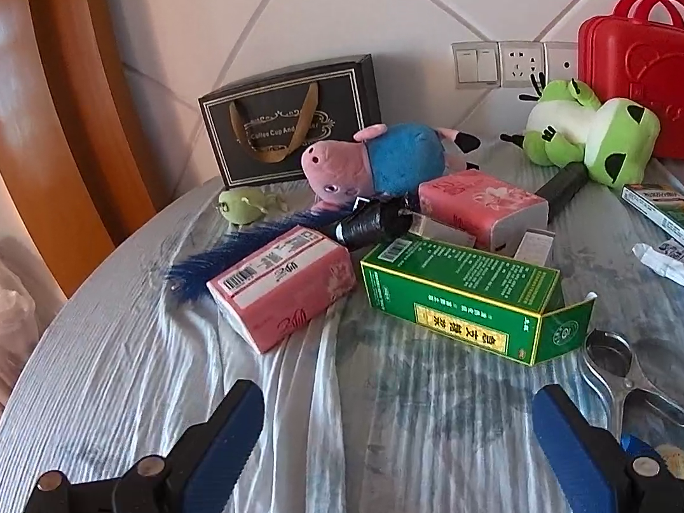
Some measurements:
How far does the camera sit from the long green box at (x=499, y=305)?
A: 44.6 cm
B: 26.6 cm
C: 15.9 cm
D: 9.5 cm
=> B
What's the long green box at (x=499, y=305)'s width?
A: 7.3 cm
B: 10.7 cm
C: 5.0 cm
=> A
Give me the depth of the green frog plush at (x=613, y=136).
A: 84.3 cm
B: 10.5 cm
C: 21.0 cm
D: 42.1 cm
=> D
